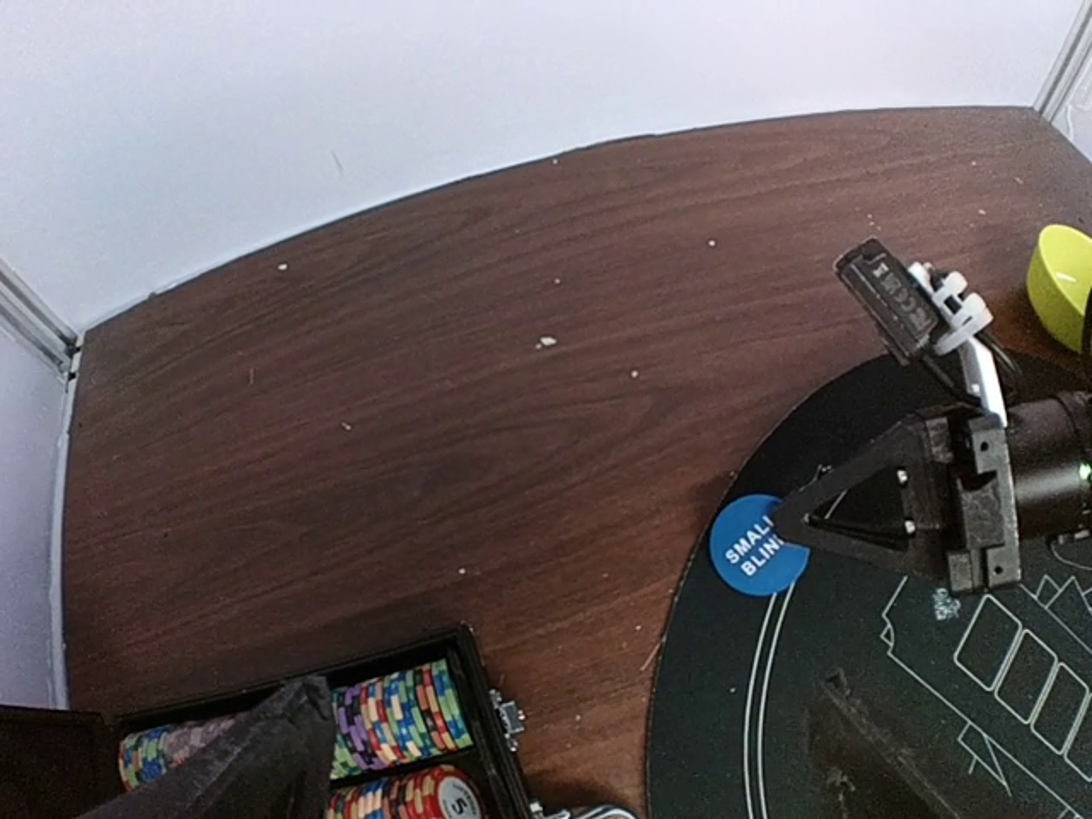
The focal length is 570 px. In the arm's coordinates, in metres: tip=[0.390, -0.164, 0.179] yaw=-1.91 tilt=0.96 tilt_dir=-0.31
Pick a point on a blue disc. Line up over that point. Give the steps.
Blue disc: pixel (756, 562)
Going straight down, the gripper lands at: (583, 724)
Error right in the picture ≈ 0.085 m
Error up in the picture ≈ 0.075 m
Picture right, in the arm's axes = (cos(yaw), sin(yaw)) = (cos(-1.91), sin(-1.91)) = (-0.333, -0.943)
Picture up, in the arm's axes = (-sin(yaw), cos(yaw)) = (0.943, -0.333)
Move = error right × picture right + error up × picture up = 0.085 × (-0.333, -0.943) + 0.075 × (0.943, -0.333) = (0.042, -0.105) m
Target = tip + move = (0.390, -0.164) + (0.042, -0.105) = (0.432, -0.269) m
Distance to move = √(0.042² + (-0.105)²) = 0.113 m
Already lined up (within 0.02 m)? 0.113 ≥ 0.02, so no
